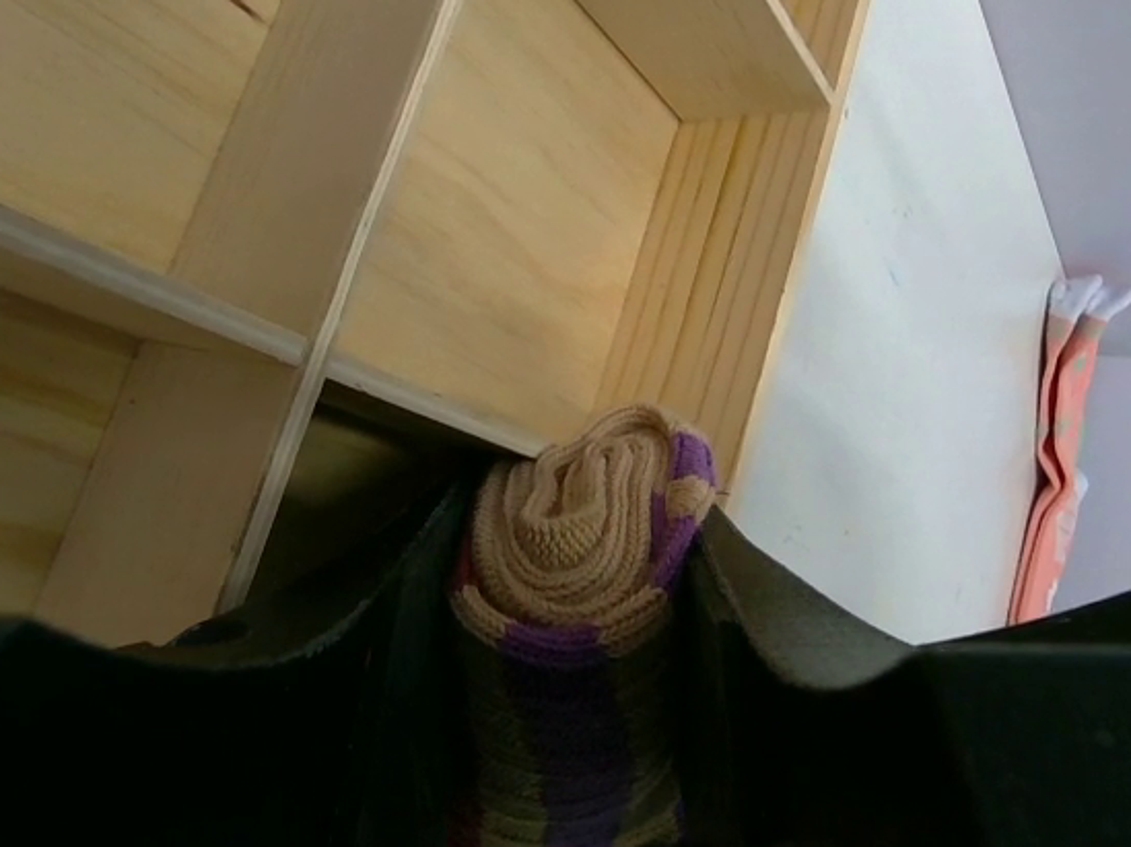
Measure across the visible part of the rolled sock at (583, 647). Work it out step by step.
Actual span ≈ 2.9 cm
Edge pixels: (456, 634), (667, 656)
Span in pixels = sqrt((667 - 456)^2 + (656 - 634)^2) = 212 px
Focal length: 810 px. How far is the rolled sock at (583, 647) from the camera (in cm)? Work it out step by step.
Depth = focal length * actual span / span in pixels = 810 * 2.9 / 212 = 11.1 cm
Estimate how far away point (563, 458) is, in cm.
13.0
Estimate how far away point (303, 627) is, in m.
0.076
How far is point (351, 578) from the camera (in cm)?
9.2
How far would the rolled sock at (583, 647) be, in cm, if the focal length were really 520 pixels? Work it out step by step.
Depth = focal length * actual span / span in pixels = 520 * 2.9 / 212 = 7.1 cm
